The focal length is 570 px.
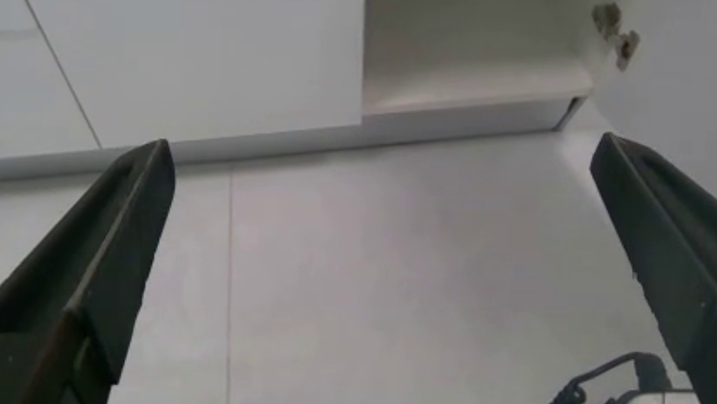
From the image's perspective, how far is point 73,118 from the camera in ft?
2.426

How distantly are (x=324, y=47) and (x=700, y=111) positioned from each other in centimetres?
46.8

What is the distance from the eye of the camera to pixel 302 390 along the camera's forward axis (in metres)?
0.708

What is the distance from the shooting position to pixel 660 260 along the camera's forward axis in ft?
0.331

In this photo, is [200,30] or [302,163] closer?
[200,30]

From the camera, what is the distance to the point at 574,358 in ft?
2.474

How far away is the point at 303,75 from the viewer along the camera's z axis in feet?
2.439

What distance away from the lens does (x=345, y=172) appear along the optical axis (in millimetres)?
914

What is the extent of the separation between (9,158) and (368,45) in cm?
57.9

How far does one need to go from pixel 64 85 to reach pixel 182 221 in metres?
0.254

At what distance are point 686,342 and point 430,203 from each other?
797mm

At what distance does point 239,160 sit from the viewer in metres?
0.917

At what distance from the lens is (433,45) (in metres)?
0.918

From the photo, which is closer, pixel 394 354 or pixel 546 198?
pixel 394 354

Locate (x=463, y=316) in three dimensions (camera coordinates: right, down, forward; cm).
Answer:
(14.0, 15.6, 78.1)

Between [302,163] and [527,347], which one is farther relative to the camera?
[302,163]

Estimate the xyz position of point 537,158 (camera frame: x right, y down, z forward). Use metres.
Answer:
(0.299, -0.074, 0.957)

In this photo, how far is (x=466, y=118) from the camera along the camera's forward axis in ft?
3.062

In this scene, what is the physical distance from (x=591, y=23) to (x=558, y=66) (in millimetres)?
83

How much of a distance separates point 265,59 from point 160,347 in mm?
398

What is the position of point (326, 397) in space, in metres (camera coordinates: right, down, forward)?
(-0.042, 0.242, 0.705)
